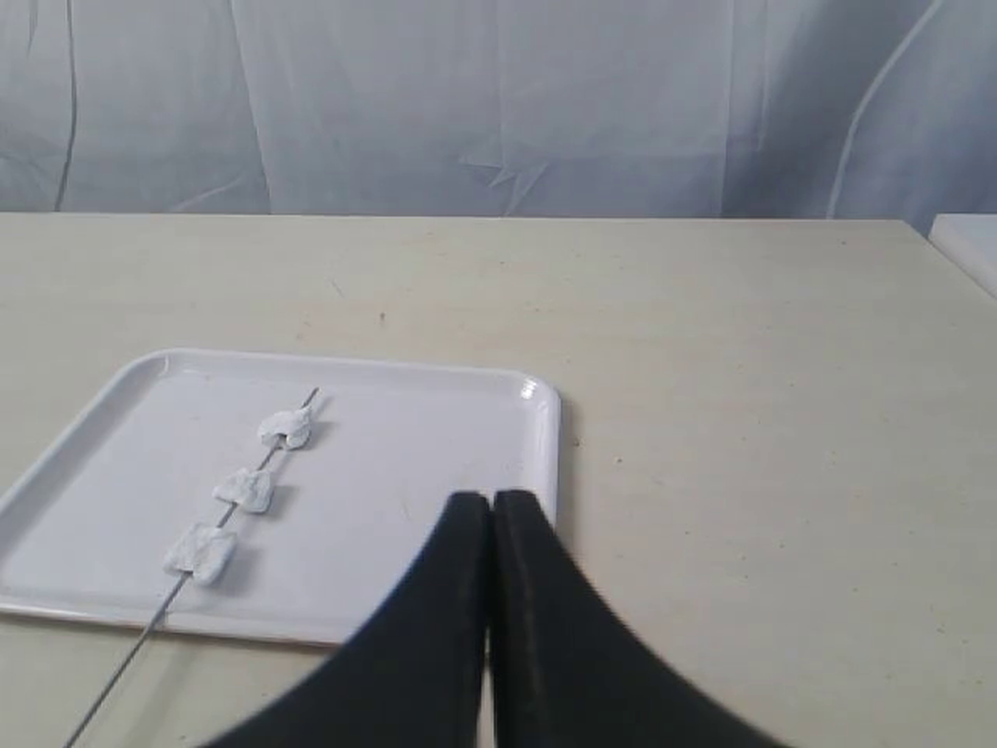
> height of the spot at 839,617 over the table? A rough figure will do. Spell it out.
Zero centimetres
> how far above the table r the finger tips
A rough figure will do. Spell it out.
Eighteen centimetres
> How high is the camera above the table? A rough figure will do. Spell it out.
Twenty-seven centimetres
